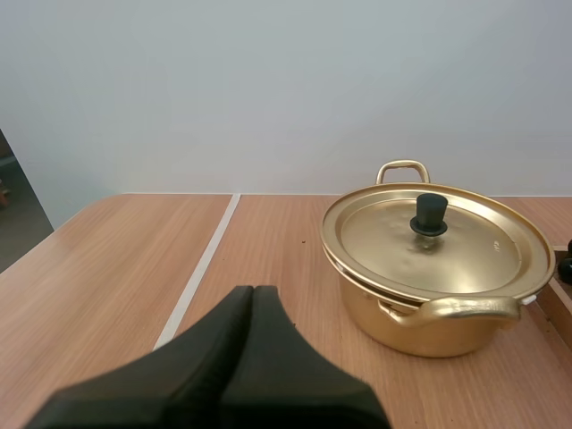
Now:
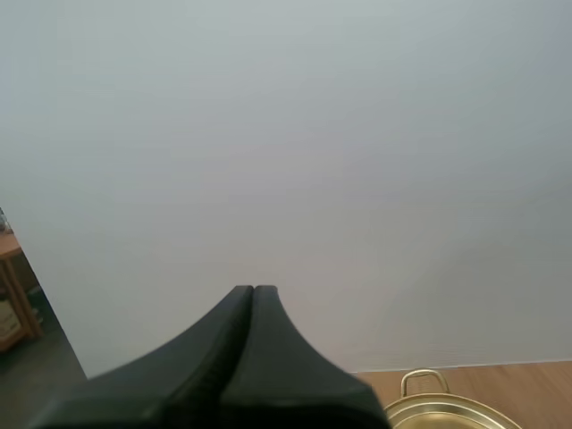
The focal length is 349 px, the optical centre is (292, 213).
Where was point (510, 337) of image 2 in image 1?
[500, 165]
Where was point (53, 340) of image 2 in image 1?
[18, 209]
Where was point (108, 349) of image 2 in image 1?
[51, 146]
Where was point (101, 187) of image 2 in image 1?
out of view
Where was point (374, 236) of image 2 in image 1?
[373, 11]
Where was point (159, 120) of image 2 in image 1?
out of view
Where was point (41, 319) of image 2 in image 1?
[6, 190]
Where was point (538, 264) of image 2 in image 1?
[556, 72]
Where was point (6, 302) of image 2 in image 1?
out of view
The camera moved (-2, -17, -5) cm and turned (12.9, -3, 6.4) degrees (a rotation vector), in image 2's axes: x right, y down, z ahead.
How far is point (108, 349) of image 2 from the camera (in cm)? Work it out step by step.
Same point in image 1: (51, 146)
Lens distortion: small
Corrected for the turn = (51, 146) rotated by (-12.9, 3, -6.4) degrees = (78, 251)
Disparity in y = 251 - 349 = -98 px
Pixels from centre = 251 - 213 = 38 px
Depth = (focal length * move down - pixels from centre * move ahead) / disparity = (349 * (-17) - 38 * (-5)) / (-98) = (-5933 - (-190)) / (-98) = -5743 / (-98) = 58.6 cm
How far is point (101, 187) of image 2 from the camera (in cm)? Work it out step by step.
Same point in image 1: out of view, so can't triangulate
Depth ~ 47.0 cm
